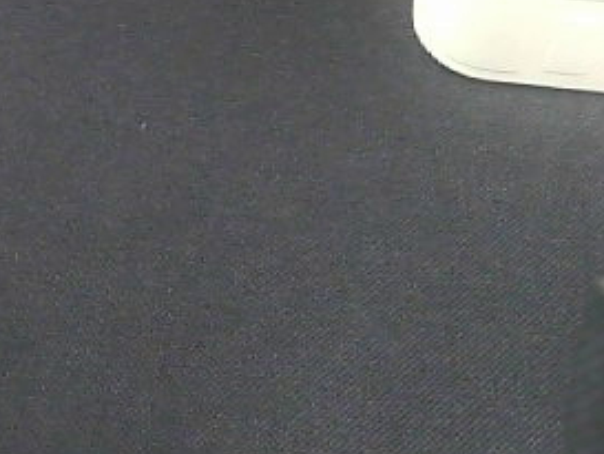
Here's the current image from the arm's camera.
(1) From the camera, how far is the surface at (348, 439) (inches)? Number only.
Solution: 14.2
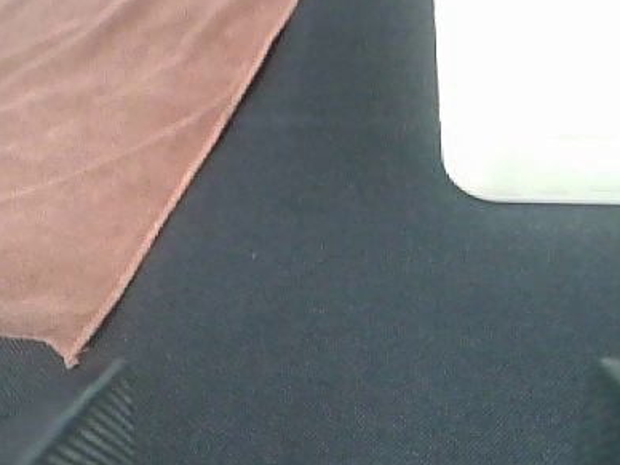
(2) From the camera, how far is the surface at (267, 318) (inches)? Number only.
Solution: 15.9
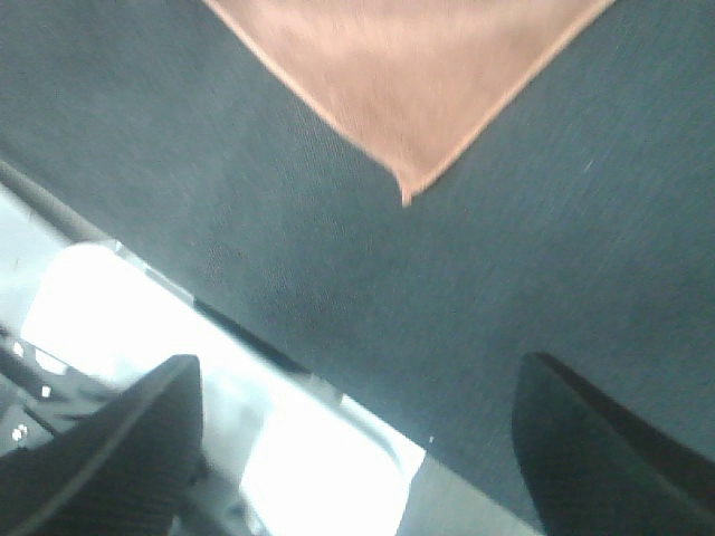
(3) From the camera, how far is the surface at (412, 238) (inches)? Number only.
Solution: 13.5
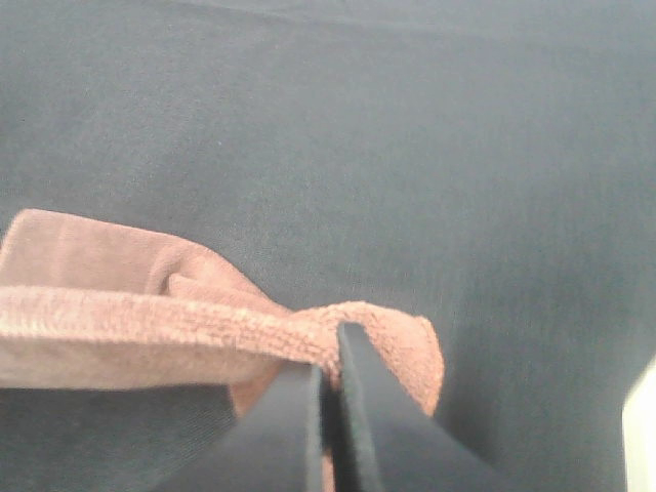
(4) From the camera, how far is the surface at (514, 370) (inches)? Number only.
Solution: 9.8
